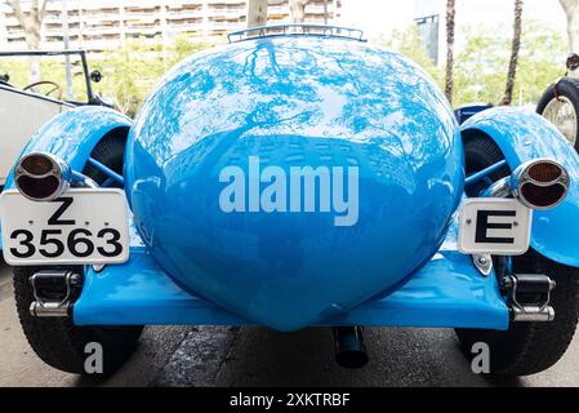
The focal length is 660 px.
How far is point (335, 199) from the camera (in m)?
1.449
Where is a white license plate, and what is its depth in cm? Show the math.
Location: (494, 227)
Edge pixels: (459, 226), (530, 227)
Size in the image = √((530 − 459)² + (227 − 226)²) = 71 px
Real size ≈ 18.2 cm
Depth = focal length × real size / size in the image = 660 × 18.2 / 71 = 169.2 cm
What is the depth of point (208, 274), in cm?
153.8
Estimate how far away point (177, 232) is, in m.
1.527
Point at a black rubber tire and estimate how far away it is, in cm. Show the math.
Location: (63, 332)
Edge pixels: (66, 371), (102, 141)
Size in the image = √((102 − 66)² + (371 − 141)²) = 233 px
Real size ≈ 72.5 cm
Depth = focal length × real size / size in the image = 660 × 72.5 / 233 = 205.4 cm
